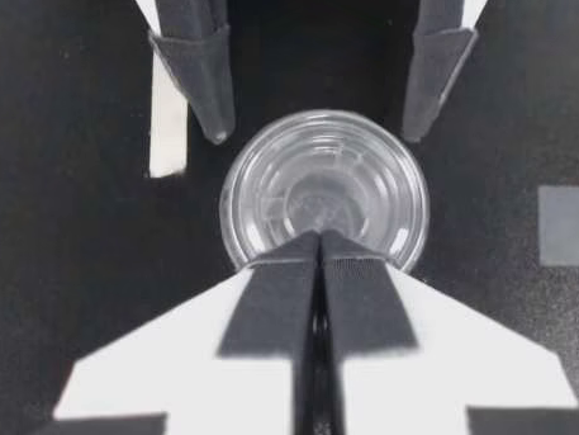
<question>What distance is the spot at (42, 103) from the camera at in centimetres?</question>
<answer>20.8</answer>
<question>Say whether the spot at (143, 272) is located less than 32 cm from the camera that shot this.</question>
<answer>yes</answer>
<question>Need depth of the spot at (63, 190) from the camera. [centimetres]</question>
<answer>20.6</answer>
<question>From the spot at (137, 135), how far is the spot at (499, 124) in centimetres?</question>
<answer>9.4</answer>
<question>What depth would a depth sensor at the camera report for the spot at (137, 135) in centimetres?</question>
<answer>20.8</answer>
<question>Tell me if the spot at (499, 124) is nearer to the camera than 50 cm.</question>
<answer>yes</answer>
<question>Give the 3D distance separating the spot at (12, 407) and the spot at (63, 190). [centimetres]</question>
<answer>5.4</answer>
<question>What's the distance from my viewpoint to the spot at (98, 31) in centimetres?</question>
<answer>21.0</answer>
